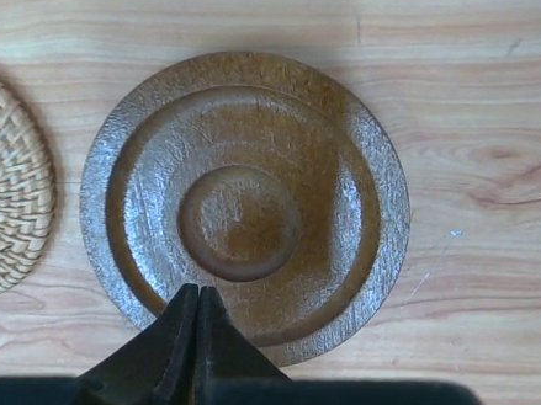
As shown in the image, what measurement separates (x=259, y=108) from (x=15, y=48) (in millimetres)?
88

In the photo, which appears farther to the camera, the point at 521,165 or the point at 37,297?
the point at 37,297

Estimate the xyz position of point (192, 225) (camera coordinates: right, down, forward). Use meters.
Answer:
(-0.027, 0.008, 0.162)

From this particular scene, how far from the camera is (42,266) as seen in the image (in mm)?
179

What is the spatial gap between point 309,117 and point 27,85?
3.87 inches

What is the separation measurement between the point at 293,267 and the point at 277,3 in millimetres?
84

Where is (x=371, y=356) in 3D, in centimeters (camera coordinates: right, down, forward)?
(3.7, 5.7, 17.8)

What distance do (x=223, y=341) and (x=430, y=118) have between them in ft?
0.332

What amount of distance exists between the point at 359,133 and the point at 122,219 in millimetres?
83

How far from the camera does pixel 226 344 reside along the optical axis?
0.094 m

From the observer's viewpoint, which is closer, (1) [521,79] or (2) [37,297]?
(1) [521,79]

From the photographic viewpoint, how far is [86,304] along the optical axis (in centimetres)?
18.1

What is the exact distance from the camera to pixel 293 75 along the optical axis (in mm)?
146

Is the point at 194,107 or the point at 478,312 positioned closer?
the point at 194,107

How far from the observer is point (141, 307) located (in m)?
0.169

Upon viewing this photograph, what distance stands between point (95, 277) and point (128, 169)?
0.163 feet

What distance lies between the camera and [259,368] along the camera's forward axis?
82 mm

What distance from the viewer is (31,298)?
0.183 m

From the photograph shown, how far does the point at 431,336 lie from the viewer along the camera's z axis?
0.175 metres

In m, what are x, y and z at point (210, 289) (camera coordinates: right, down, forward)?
(-0.018, 0.025, 0.137)

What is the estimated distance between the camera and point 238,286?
166 millimetres
